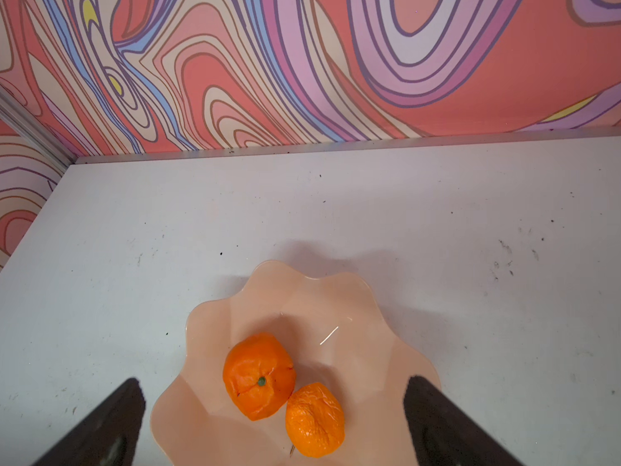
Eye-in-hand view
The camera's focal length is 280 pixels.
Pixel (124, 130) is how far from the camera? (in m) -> 0.53m or so.
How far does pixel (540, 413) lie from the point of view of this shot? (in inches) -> It's about 11in away.
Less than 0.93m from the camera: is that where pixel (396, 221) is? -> yes
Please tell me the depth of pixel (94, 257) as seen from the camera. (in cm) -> I'd estimate 43cm.
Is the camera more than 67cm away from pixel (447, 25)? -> no
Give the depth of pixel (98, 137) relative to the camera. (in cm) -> It's roughly 56cm from the lens.
